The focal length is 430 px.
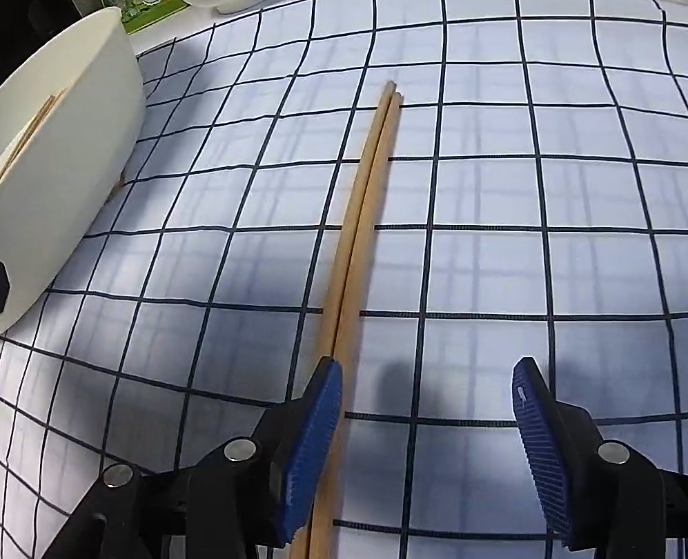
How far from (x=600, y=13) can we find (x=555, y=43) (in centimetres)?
3.8

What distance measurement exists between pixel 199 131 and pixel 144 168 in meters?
0.044

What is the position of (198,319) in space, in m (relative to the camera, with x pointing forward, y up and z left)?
(0.182, -0.017, 0.066)

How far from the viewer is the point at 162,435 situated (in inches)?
6.33

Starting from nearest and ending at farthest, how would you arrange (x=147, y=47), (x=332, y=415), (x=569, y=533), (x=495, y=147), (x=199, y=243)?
(x=569, y=533)
(x=332, y=415)
(x=495, y=147)
(x=199, y=243)
(x=147, y=47)

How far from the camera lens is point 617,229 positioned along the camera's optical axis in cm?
14.4

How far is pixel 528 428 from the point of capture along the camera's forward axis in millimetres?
94

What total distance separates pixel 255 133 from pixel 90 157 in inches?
4.00

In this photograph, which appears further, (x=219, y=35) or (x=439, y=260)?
(x=219, y=35)

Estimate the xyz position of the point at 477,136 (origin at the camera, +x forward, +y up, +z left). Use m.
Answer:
(0.186, 0.068, -0.062)

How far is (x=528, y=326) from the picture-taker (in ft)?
0.458

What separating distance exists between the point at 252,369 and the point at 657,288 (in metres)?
0.161

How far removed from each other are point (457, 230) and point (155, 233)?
158 mm

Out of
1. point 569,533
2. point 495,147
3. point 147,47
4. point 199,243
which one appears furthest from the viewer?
point 147,47

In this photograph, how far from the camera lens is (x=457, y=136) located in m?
0.190

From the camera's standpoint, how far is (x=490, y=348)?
14.0 cm

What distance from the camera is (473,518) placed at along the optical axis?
0.116 metres

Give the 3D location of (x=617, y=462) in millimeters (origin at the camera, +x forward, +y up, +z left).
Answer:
(64, -36, -51)

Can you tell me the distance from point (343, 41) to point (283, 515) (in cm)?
27.1

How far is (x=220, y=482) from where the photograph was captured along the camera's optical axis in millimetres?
72

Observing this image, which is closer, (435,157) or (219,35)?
(435,157)

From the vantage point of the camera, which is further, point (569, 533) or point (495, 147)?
point (495, 147)

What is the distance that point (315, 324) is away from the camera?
0.164 m
